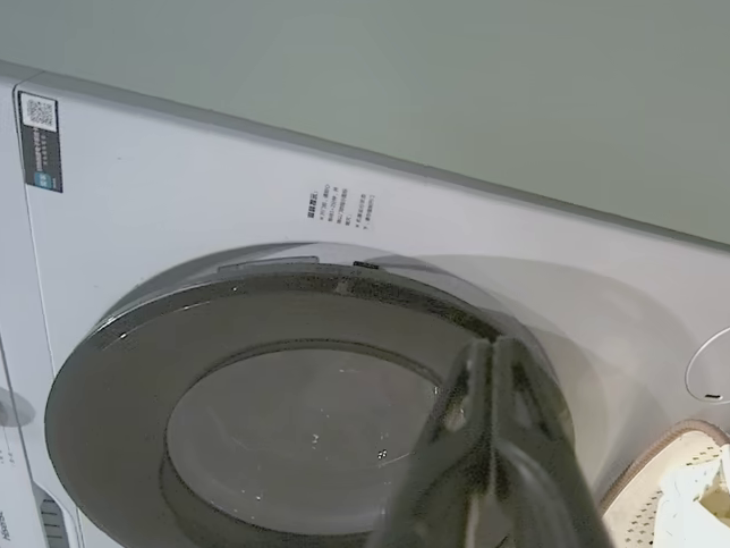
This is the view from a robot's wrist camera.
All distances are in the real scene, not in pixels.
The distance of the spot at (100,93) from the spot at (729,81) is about 0.428 m.
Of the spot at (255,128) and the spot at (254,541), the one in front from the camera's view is the spot at (255,128).
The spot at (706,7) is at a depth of 0.330 m.
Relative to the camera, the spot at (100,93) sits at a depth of 0.403 m.
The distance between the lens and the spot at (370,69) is 0.372 m.
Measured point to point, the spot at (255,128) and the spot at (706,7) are 0.316 m apart.
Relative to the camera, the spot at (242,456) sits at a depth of 0.605 m.
